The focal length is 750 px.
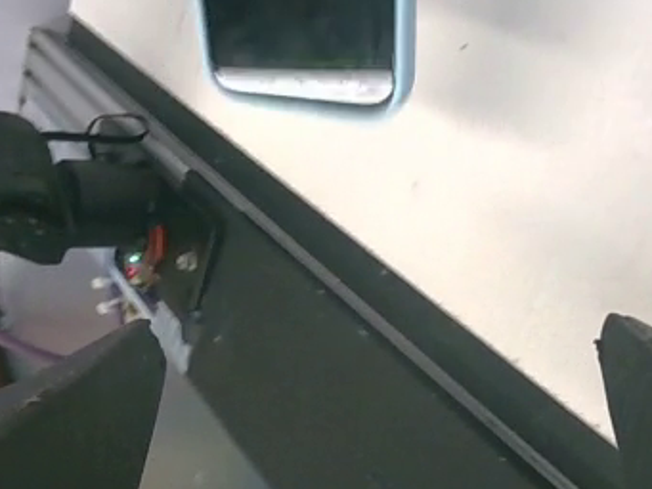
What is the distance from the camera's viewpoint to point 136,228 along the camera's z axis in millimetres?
540

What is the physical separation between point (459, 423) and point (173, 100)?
0.33 meters

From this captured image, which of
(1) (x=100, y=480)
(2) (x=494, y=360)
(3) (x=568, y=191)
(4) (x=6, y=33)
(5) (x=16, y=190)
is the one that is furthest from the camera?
(4) (x=6, y=33)

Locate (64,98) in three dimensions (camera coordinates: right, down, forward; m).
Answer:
(-0.238, -0.134, 0.703)

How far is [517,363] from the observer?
1.036ft

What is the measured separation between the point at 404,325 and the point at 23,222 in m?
0.25

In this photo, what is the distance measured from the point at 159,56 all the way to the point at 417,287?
12.30 inches

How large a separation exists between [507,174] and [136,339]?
0.22 m

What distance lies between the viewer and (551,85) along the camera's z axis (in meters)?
0.30

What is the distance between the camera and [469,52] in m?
0.34

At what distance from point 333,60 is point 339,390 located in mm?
214

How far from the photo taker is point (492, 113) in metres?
0.33

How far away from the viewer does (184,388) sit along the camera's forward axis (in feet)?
1.74

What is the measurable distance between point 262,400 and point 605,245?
0.800 feet

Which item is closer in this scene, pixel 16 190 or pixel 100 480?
pixel 100 480

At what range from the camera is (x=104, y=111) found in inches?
24.83

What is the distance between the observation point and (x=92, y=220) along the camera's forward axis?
1.688 feet

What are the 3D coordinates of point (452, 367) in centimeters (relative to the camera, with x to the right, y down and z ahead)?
(6.0, 5.8, 34.7)

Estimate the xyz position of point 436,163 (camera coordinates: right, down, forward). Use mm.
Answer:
(53, -39, 352)

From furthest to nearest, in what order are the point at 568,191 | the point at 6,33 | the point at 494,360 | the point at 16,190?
the point at 6,33 → the point at 16,190 → the point at 494,360 → the point at 568,191

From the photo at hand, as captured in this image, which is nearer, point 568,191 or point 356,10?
point 356,10

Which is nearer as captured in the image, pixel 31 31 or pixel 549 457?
pixel 549 457

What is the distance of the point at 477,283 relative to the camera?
1.095 feet
